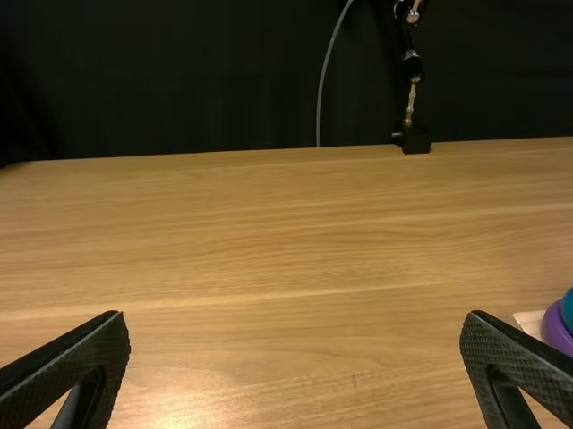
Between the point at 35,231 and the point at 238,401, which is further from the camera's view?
the point at 35,231

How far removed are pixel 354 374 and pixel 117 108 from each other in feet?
2.018

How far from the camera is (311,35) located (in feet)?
1.979

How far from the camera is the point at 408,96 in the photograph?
597mm

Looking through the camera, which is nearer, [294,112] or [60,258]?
[60,258]

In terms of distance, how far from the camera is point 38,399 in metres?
0.056

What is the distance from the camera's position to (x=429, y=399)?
0.230 m

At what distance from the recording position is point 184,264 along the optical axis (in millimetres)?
352

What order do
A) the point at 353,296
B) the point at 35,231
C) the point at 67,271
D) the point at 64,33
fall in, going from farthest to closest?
the point at 64,33 > the point at 35,231 > the point at 67,271 > the point at 353,296

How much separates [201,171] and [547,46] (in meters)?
0.673

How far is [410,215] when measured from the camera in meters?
0.424

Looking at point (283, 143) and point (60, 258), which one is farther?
point (283, 143)

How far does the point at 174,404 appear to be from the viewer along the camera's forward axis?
0.230 metres

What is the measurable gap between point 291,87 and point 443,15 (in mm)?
296

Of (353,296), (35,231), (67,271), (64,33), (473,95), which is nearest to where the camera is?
(353,296)

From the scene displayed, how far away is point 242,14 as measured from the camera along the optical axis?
1.901 feet

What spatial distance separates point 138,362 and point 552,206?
495 mm

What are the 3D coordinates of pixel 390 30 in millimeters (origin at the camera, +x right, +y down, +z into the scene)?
(177, -320, 609)

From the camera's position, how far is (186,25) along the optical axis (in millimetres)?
580

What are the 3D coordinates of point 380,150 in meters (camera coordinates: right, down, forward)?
(0.155, -0.107, 0.601)

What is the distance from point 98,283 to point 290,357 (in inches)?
7.83

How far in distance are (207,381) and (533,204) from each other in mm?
439

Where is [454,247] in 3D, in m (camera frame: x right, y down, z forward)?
(0.174, 0.036, 0.369)
